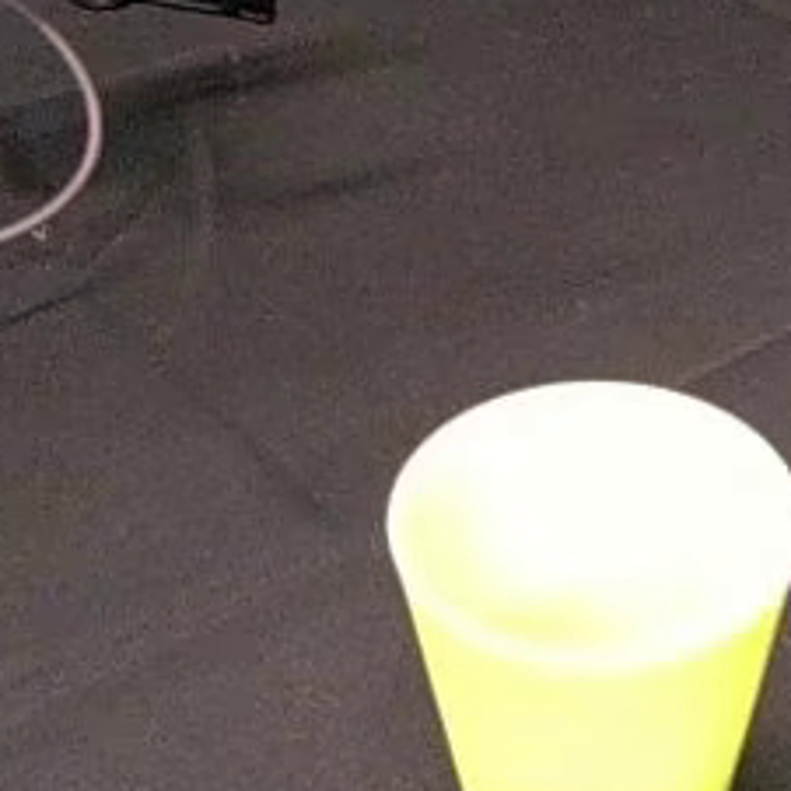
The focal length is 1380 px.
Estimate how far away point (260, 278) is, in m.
0.417
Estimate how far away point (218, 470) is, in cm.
34.7
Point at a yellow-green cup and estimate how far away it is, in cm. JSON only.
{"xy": [600, 537], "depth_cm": 24.4}
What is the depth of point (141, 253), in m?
0.428
